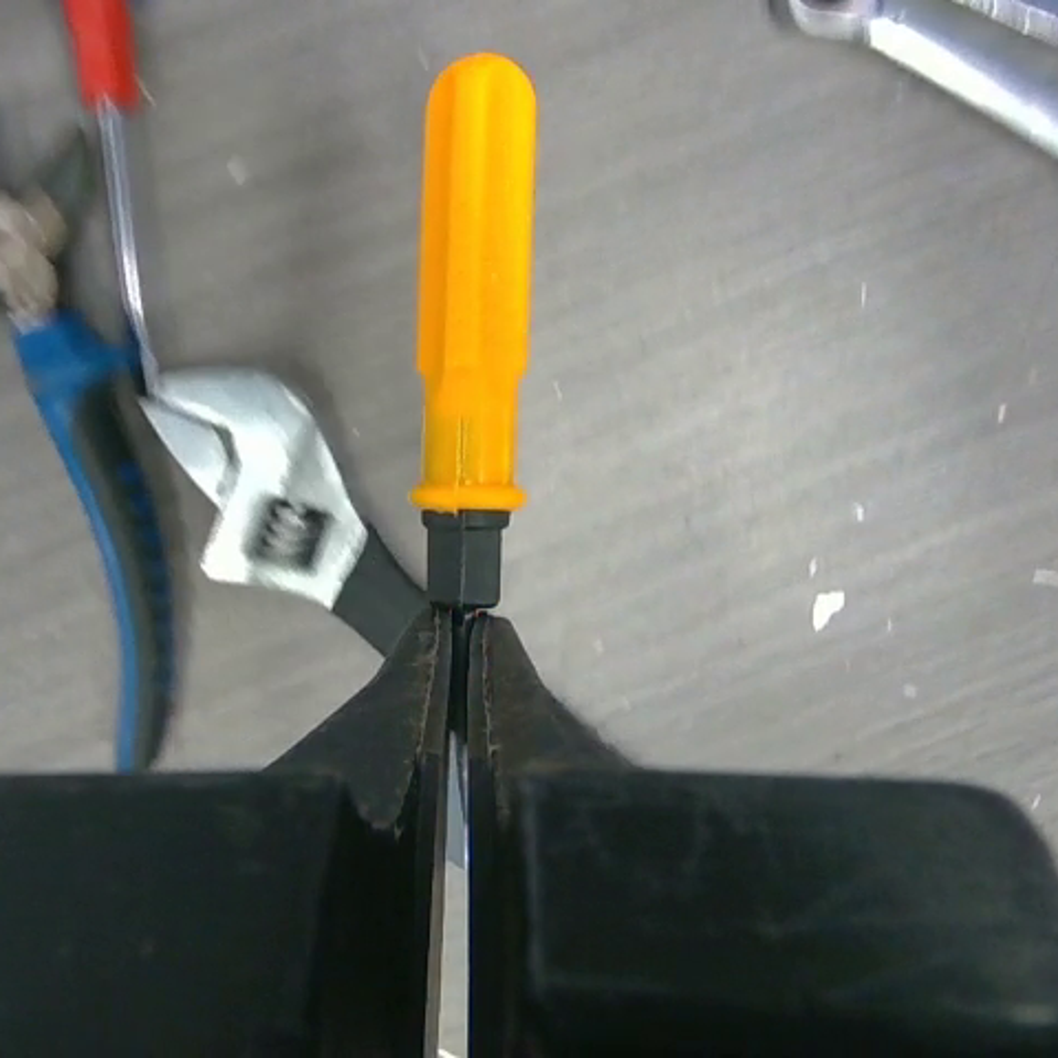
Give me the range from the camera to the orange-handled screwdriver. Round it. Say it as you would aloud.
thirteen centimetres

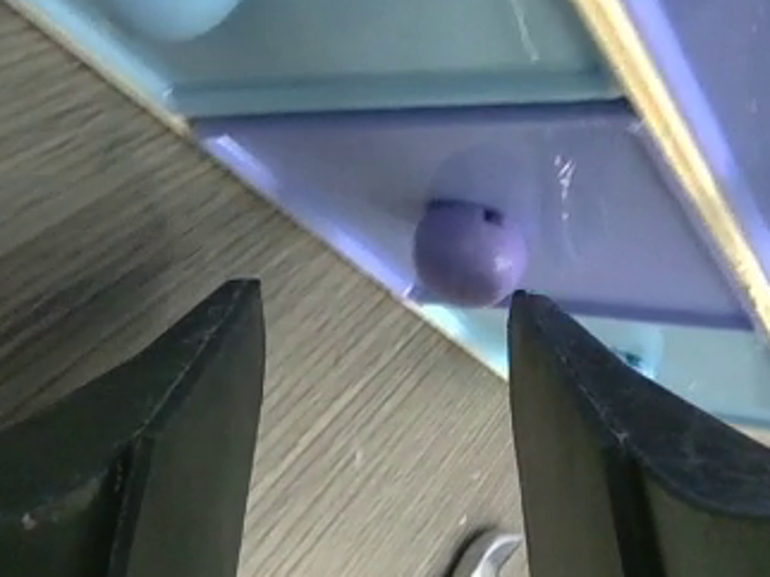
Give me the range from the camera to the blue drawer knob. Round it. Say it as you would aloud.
fifteen centimetres

